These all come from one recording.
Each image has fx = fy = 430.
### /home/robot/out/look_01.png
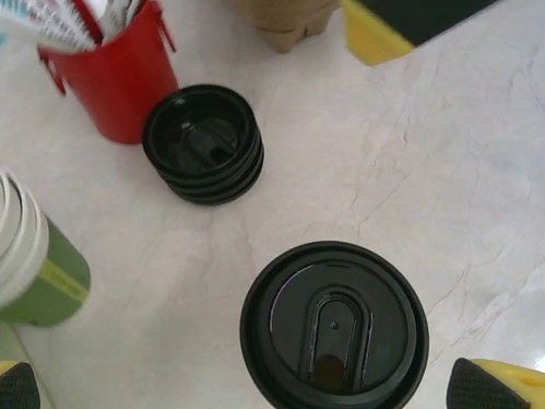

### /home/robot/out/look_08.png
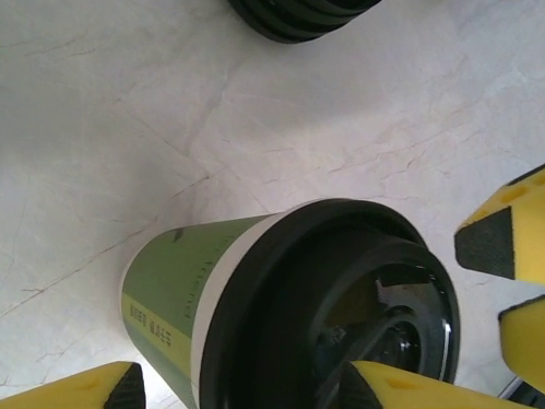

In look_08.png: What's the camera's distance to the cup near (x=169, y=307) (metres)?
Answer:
The camera sees the cup near (x=169, y=307) at a depth of 0.130 metres.
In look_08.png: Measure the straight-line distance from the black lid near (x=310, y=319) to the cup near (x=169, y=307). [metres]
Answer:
The straight-line distance between the black lid near (x=310, y=319) and the cup near (x=169, y=307) is 0.055 metres.
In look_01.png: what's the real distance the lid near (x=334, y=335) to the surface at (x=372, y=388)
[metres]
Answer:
Taking depth into account, the lid near (x=334, y=335) and the surface at (x=372, y=388) are 0.028 metres apart.
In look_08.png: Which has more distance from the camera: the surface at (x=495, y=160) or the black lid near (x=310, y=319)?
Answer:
Of the black lid near (x=310, y=319) and the surface at (x=495, y=160), the more distant from the viewpoint is the surface at (x=495, y=160).
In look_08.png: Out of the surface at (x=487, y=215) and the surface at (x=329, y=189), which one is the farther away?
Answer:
Comparing the surface at (x=329, y=189) and the surface at (x=487, y=215), the more distant object is the surface at (x=329, y=189).
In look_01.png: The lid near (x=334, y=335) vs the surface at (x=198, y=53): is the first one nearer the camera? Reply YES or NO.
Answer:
YES
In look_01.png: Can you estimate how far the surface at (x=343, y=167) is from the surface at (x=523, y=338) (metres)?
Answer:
The surface at (x=523, y=338) and the surface at (x=343, y=167) are 0.183 metres apart.
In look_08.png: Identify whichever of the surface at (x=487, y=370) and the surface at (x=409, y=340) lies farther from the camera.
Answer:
Of the surface at (x=487, y=370) and the surface at (x=409, y=340), the camera is farther from the surface at (x=487, y=370).
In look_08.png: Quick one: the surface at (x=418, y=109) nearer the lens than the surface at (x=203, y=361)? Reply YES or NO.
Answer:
NO
